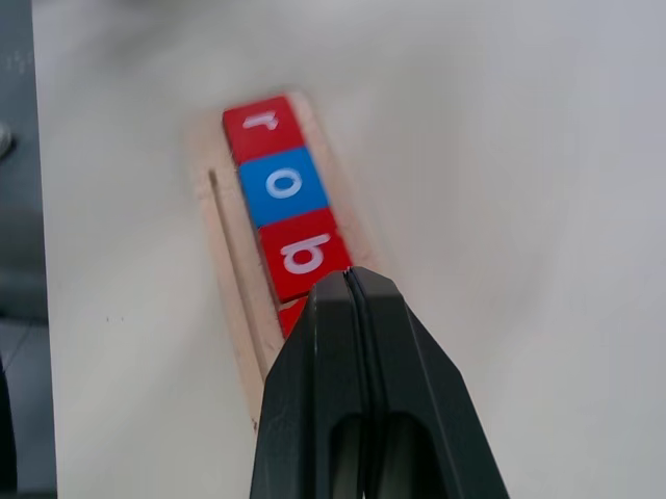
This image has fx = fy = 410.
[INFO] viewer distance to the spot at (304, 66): 225 millimetres
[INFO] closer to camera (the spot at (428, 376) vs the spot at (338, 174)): the spot at (428, 376)
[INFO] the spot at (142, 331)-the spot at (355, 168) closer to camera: the spot at (142, 331)
